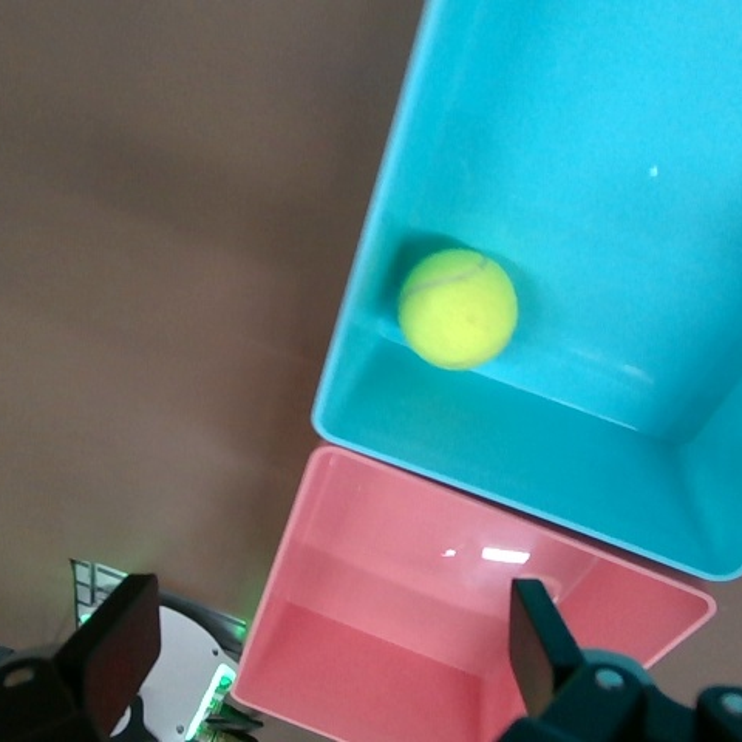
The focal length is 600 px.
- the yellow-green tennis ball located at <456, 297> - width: 0.063 meters
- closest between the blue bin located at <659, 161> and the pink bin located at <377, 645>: the blue bin
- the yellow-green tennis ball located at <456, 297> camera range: 0.306 meters
